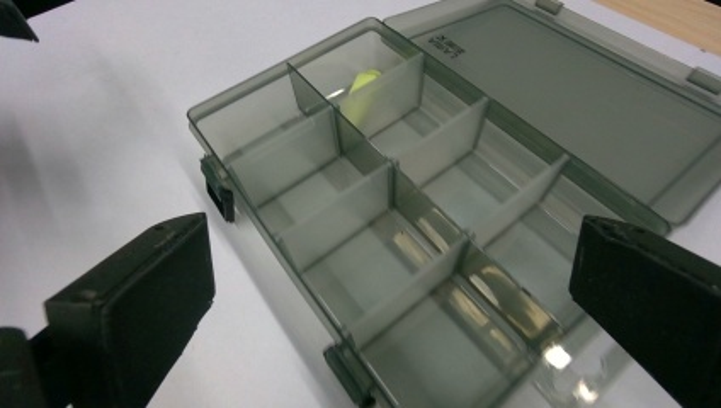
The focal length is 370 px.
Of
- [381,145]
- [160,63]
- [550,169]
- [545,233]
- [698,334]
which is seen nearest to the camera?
[698,334]

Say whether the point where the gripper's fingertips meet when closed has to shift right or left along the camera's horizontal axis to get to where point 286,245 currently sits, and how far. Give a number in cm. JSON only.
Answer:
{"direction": "left", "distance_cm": 4.1}

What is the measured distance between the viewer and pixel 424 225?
0.597ft

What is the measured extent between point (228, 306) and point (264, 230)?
54 millimetres

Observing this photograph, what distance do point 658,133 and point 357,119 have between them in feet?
0.576

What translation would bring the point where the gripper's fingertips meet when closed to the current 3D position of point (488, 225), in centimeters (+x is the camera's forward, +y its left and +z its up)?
(4.2, -4.5, -0.3)

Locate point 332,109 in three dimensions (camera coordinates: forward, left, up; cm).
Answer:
(19.2, 1.4, 4.9)

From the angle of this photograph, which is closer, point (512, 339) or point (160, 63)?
point (512, 339)

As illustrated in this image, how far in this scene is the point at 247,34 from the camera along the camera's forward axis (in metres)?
0.300

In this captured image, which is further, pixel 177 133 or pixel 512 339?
pixel 177 133

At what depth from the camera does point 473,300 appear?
0.175 metres

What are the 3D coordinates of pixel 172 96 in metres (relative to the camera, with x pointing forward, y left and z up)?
(0.268, 0.137, 0.078)

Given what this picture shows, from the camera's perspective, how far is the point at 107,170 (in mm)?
235

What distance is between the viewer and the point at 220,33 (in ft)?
0.999

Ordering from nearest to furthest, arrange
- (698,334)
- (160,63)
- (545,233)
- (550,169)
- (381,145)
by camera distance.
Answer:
(698,334)
(550,169)
(545,233)
(381,145)
(160,63)

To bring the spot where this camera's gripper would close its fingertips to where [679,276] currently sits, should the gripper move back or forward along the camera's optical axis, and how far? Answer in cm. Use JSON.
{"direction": "back", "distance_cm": 4.9}

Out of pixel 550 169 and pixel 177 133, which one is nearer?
pixel 550 169

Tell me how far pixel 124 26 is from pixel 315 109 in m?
0.229

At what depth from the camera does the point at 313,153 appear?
208 mm

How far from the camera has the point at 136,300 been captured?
6.0cm

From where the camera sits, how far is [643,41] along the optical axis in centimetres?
25.5

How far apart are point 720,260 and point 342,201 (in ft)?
0.601

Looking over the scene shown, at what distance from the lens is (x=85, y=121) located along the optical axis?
260 mm

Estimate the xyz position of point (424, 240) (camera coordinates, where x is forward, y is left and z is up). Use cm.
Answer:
(19.2, -3.3, -1.9)

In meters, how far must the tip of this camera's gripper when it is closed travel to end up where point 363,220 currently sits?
0.079

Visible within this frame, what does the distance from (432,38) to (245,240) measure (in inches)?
7.33

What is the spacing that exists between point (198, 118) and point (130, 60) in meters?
0.152
